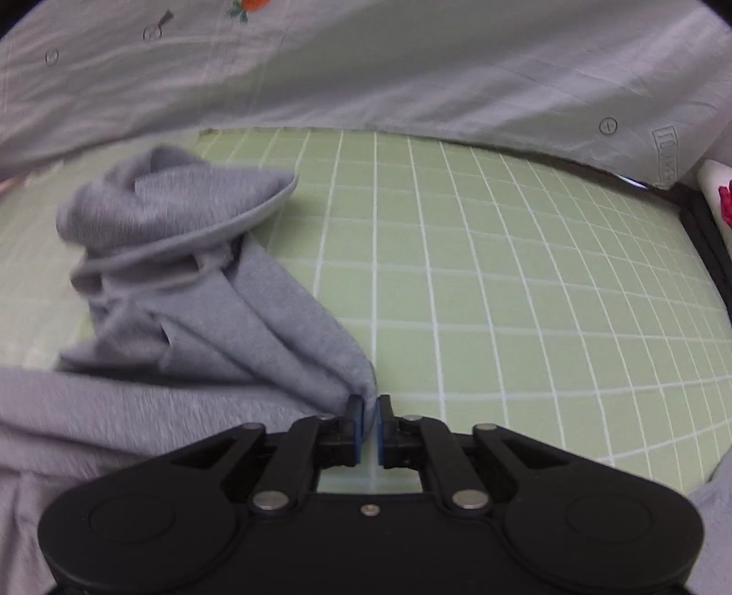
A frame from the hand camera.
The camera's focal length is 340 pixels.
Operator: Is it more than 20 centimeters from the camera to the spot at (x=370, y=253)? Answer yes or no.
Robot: Yes
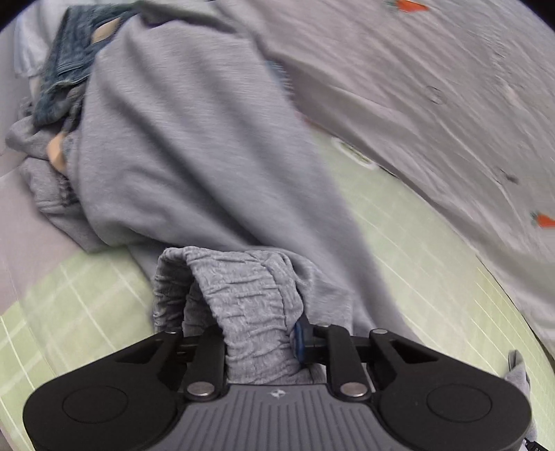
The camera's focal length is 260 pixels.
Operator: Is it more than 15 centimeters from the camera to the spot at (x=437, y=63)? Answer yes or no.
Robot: Yes
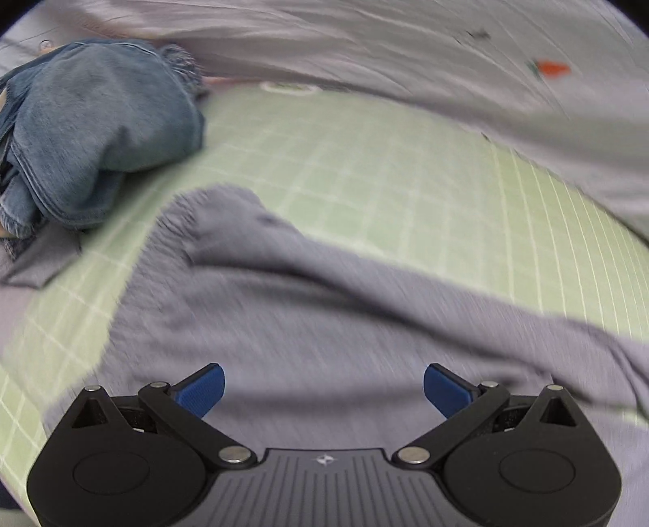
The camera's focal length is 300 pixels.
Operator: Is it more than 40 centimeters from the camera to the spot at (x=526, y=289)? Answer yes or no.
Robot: No
